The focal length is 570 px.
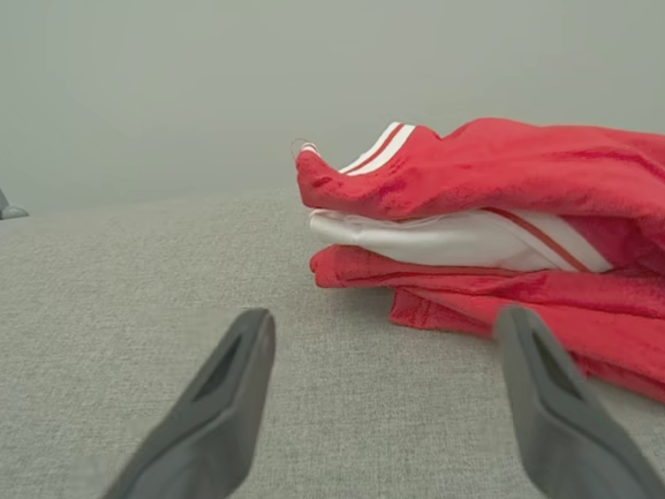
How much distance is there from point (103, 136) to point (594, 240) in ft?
2.237

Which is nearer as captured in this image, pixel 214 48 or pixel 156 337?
pixel 156 337

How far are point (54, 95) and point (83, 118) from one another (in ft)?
0.137

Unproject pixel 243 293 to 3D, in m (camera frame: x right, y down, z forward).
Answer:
(-0.049, 0.025, 0.323)

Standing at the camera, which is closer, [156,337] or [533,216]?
[533,216]

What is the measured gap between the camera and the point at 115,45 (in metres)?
0.697

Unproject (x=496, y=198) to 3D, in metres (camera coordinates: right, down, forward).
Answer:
(0.066, -0.020, 0.225)

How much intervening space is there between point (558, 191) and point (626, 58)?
0.531m

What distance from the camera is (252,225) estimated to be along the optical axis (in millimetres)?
392

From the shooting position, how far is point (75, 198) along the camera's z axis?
2.687 feet

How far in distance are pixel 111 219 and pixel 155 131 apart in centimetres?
34.6

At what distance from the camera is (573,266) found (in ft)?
0.806

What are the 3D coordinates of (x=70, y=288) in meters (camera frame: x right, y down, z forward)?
(-0.158, 0.024, 0.355)

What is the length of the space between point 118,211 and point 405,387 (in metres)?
0.293

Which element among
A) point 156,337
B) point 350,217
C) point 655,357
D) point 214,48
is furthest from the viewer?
point 214,48

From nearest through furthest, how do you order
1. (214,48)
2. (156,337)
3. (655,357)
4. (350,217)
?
(655,357), (350,217), (156,337), (214,48)

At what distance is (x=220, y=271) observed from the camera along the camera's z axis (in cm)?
34.8

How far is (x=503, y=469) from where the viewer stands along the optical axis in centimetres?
20.9

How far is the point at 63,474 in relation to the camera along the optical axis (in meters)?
0.238

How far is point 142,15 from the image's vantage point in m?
0.675

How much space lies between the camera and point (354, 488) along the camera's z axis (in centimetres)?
21.3

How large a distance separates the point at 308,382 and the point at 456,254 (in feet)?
0.293
